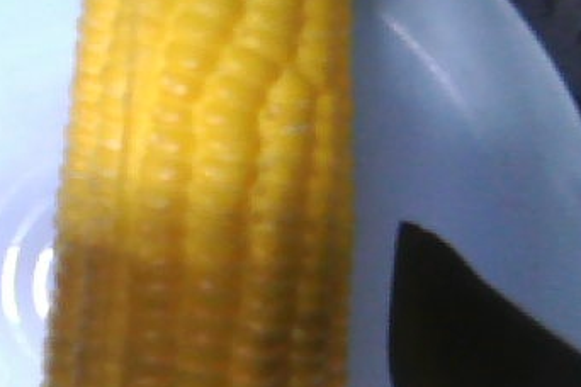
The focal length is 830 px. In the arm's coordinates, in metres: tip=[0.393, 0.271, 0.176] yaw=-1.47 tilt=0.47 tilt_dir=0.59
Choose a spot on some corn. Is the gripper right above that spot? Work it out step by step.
Corn: at (196, 384)
Going straight down, the gripper lands at: (197, 318)
Offset right in the picture ~ -0.001 m
Offset up in the picture ~ -0.010 m
Picture right, in the arm's axes = (cos(yaw), sin(yaw)) = (cos(-1.47), sin(-1.47)) = (0.101, -0.995)
Picture up, in the arm's axes = (-sin(yaw), cos(yaw)) = (0.995, 0.101)
Move = offset right * picture right + offset up * picture up = -0.001 * (0.101, -0.995) + (-0.010) * (0.995, 0.101) = (-0.010, 0.000) m
New position = tip + move = (0.393, 0.271) + (-0.010, 0.000) = (0.383, 0.271) m
Length of the move = sqrt((-0.010)**2 + 0.000**2) = 0.010 m
Lined up (within 0.02 m)? 0.010 < 0.02, so yes
